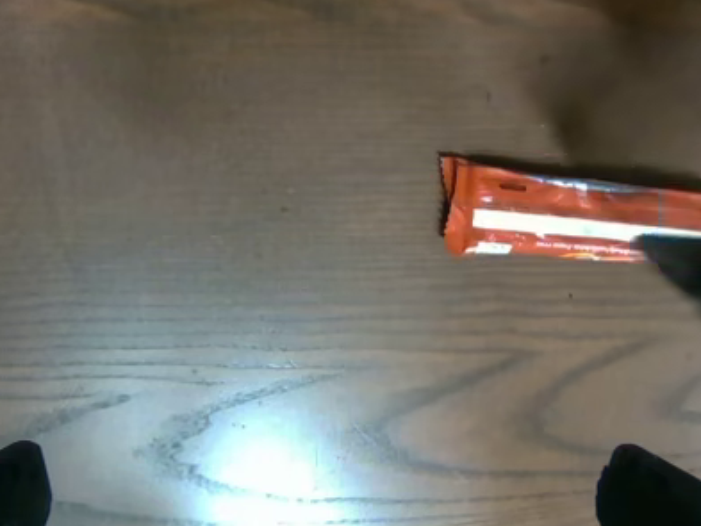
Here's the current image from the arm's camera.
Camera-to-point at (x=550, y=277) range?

13.3 in

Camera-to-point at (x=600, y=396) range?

14.0 in

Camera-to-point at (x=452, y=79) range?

12.3 in

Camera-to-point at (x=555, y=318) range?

13.5 in

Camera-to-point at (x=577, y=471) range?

14.0 in

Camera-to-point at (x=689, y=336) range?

14.5 in

